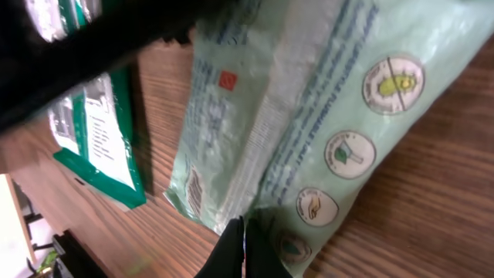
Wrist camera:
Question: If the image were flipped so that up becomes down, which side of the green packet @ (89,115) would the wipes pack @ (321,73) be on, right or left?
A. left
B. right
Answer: B. right

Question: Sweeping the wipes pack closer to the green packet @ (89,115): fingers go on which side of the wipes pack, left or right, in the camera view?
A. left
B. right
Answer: B. right

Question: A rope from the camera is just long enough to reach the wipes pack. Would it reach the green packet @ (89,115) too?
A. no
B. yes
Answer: A. no

